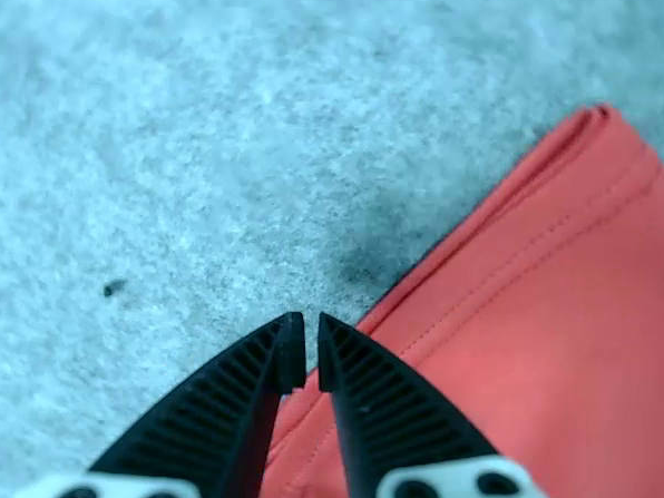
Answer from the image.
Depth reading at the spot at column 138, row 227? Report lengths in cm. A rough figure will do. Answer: From the lens, the spot at column 138, row 227 is about 13 cm away.
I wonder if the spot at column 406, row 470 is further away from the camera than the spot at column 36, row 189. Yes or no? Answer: no
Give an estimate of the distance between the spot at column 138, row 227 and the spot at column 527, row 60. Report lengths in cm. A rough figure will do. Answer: From the spot at column 138, row 227 to the spot at column 527, row 60 it is 10 cm.
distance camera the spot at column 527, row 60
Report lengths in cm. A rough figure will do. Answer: The spot at column 527, row 60 sits 11 cm from the camera.
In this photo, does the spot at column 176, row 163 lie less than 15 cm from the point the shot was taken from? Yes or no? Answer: yes
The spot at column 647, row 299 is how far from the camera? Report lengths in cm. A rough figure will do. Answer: The camera's distance to the spot at column 647, row 299 comes out to 13 cm.
